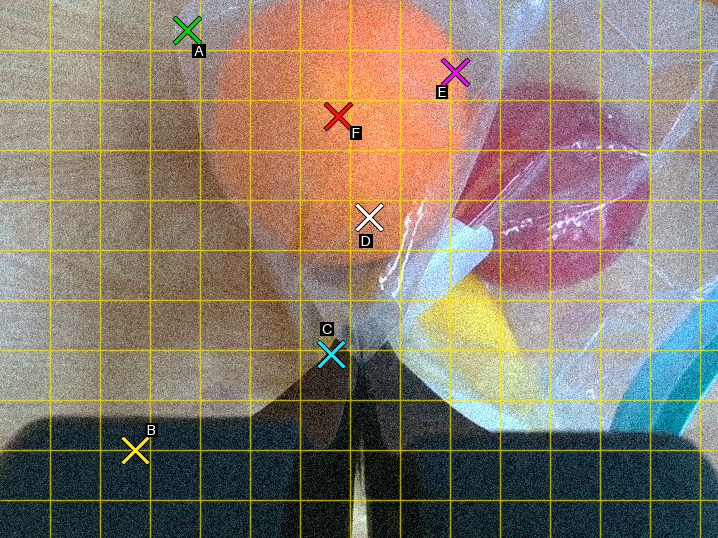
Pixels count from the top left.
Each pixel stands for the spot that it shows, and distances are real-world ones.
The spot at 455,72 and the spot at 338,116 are 4.2 cm apart.
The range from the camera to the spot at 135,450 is 3.2 cm.
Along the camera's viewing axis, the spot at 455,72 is 14.0 cm out.
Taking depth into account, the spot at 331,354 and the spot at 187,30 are 11.3 cm apart.
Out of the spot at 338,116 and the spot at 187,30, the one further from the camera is the spot at 187,30.
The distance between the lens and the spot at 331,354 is 11.3 cm.
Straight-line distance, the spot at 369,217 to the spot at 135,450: 10.0 cm.
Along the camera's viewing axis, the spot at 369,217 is 12.7 cm out.
